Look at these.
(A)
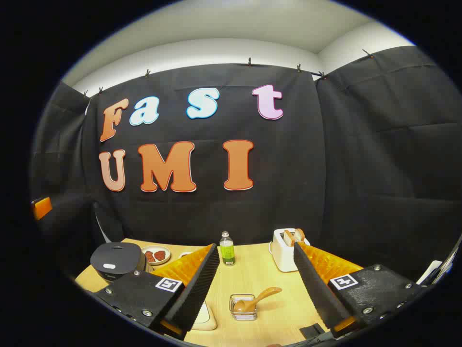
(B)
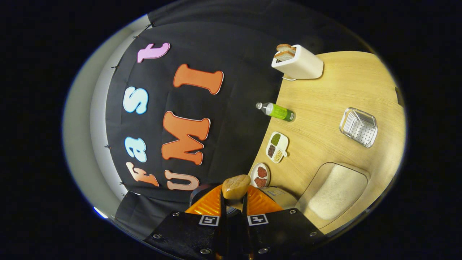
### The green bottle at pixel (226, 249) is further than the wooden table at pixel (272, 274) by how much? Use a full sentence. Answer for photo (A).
The green bottle at pixel (226, 249) sits deeper in the scene than the wooden table at pixel (272, 274), by 10.9 cm.

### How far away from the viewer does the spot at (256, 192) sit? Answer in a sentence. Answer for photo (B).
The distance between the camera and the spot at (256, 192) comes out to 11.1 cm.

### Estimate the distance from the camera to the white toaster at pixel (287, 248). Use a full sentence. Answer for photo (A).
The camera is separated from the white toaster at pixel (287, 248) by 49.3 cm.

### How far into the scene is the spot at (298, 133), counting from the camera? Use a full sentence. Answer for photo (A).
The spot at (298, 133) has a depth from the camera of 83.4 cm.

